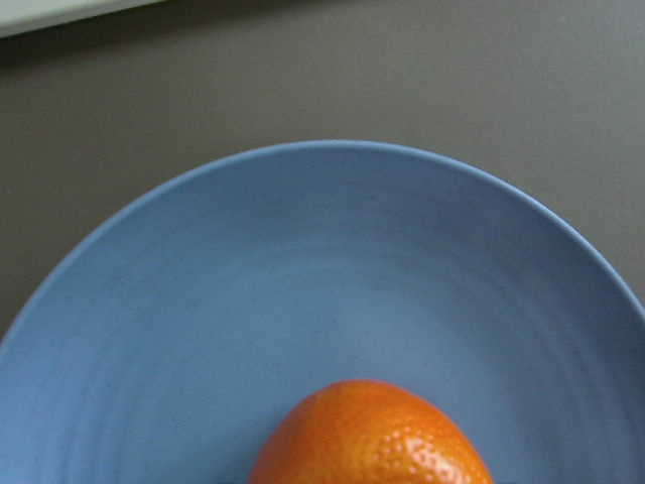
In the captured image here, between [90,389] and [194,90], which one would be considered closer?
[90,389]

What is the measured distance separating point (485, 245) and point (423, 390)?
2.35 inches

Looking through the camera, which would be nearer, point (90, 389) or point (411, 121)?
point (90, 389)

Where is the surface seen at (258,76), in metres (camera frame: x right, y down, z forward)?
(-0.029, -0.072, 0.204)

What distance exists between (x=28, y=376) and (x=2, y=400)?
1.0 cm

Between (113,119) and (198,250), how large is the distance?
2.93 inches

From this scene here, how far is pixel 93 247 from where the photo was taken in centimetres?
15.8

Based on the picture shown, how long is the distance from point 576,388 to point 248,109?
0.559 feet

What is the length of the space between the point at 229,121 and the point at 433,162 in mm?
90

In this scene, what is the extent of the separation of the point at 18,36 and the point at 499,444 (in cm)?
25.9

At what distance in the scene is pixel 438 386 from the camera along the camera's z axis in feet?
0.58

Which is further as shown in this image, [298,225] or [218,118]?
[218,118]

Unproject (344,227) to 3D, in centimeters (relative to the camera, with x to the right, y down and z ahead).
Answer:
(0.8, -0.5, 17.9)

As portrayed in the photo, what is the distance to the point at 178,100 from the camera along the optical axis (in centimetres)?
20.1

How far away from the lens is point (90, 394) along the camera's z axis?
0.16 m

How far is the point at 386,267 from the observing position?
0.600ft

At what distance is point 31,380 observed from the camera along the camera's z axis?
155 mm

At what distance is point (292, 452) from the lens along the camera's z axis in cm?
13.2

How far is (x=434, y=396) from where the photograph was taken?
0.579 feet

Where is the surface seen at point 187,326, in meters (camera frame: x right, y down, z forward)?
(-0.052, 0.033, 0.177)

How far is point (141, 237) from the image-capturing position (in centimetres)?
16.3
